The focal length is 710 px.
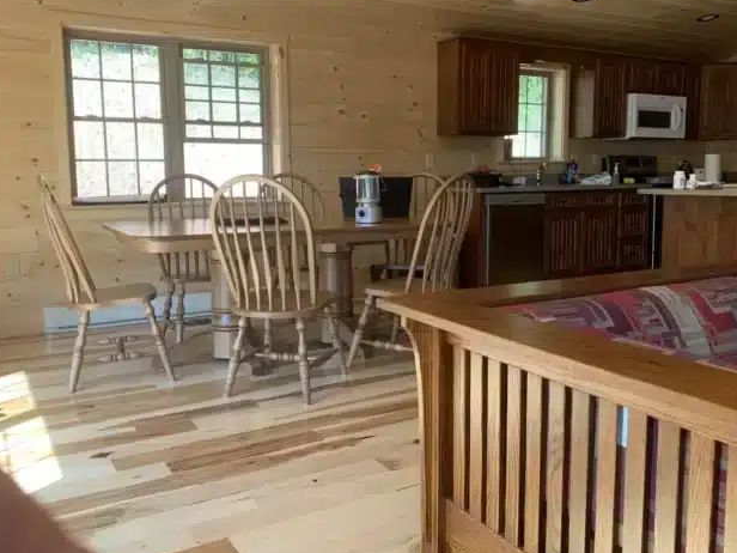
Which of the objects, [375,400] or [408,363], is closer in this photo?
[375,400]

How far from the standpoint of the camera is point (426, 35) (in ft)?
17.9

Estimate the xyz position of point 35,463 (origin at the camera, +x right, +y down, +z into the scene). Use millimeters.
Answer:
(-1142, 642, 2498)

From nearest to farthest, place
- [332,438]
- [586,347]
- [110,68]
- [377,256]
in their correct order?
[586,347] → [332,438] → [110,68] → [377,256]

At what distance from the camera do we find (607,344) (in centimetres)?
117

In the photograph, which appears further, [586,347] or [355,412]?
[355,412]

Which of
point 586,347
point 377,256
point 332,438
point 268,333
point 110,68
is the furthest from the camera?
point 377,256

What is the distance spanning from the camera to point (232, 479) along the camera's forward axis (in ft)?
7.75

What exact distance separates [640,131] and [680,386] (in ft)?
19.2

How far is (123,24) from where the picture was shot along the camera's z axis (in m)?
4.44

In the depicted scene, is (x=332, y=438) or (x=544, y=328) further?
(x=332, y=438)

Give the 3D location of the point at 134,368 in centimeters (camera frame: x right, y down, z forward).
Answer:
(-117, 46, 361)

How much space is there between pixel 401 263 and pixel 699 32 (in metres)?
3.70

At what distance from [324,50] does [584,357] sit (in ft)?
14.5

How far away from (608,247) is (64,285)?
4.22 m

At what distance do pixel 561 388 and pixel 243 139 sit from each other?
4205mm

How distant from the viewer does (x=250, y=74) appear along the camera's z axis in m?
5.00

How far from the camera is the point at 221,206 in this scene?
3014 mm

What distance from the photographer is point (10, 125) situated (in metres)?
4.26

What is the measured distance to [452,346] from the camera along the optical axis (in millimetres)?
1459

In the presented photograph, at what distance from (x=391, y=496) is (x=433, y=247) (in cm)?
133

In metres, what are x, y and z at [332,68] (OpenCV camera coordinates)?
(-0.26, -1.51, 5.15)

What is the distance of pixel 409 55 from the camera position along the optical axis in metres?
5.43
